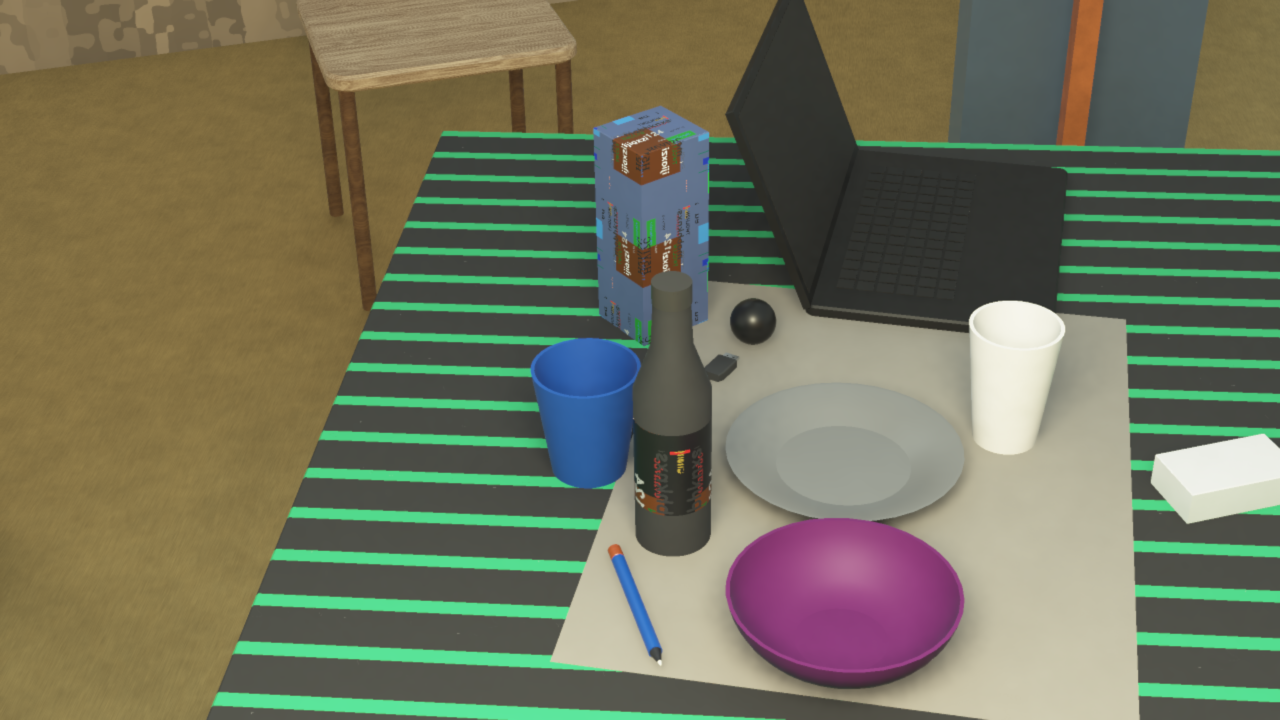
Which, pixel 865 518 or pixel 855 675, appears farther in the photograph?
pixel 865 518

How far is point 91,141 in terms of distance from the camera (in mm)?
3879

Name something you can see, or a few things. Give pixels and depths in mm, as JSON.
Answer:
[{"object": "laptop", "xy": [885, 204], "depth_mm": 1860}, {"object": "ball", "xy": [753, 321], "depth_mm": 1634}]

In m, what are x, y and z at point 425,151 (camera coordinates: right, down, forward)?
(-0.454, -0.441, 3.815)

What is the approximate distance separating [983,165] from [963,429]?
483mm

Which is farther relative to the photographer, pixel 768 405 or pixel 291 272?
pixel 291 272

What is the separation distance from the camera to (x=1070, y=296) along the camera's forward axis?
67.96 inches

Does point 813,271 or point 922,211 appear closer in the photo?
point 813,271

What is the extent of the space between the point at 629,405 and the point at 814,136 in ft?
1.62

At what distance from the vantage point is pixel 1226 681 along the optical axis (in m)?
1.28

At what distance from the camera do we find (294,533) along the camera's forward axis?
1436 millimetres

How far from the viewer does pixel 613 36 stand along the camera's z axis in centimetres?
432.3

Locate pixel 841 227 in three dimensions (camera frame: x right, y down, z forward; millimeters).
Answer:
(204, -134, 1823)

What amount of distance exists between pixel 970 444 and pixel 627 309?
0.34 metres

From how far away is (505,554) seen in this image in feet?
4.63

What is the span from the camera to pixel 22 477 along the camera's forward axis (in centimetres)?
285.7

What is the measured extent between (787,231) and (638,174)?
0.593 ft

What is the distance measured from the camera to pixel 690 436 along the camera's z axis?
1.35m
